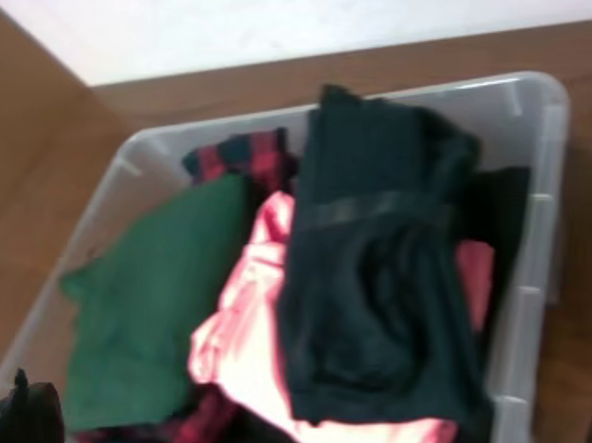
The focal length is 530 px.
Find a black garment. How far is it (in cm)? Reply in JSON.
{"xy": [374, 322], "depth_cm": 24.0}
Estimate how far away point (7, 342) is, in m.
0.724
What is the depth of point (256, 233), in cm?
35.8
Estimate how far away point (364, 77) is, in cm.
60.9
